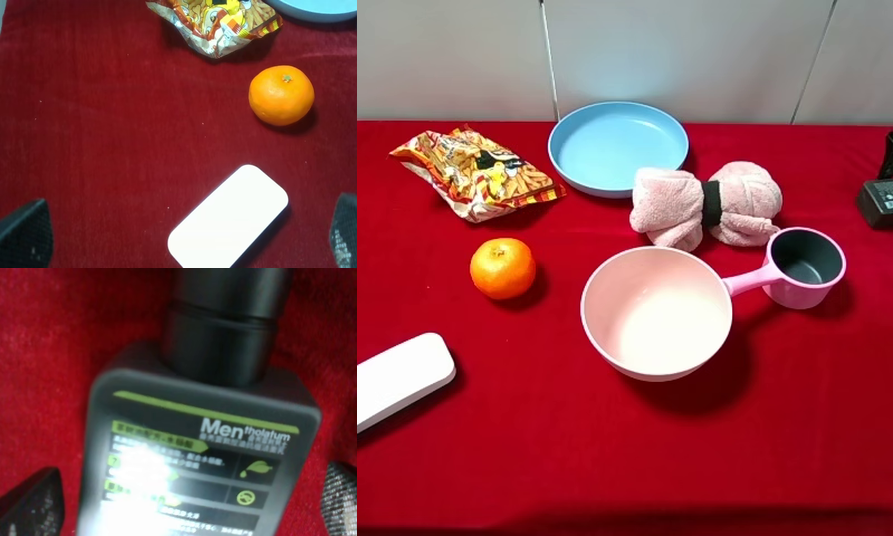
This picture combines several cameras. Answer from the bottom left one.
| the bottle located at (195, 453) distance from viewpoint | 95 mm |
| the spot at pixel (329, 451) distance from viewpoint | 132 mm |
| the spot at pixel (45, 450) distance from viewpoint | 143 mm |
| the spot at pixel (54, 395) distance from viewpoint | 133 mm |
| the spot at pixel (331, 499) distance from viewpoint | 111 mm |
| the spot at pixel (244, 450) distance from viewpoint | 94 mm |
